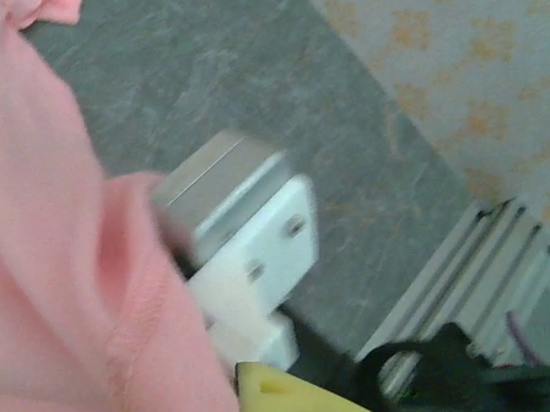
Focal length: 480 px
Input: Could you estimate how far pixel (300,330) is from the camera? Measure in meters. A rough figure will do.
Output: about 0.20 m
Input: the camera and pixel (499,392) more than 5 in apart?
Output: yes
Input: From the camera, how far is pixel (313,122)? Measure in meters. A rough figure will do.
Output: about 0.52 m
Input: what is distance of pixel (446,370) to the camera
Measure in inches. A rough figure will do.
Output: about 8 in
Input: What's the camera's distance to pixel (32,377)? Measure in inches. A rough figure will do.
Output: about 10 in
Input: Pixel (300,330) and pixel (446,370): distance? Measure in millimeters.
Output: about 69 mm
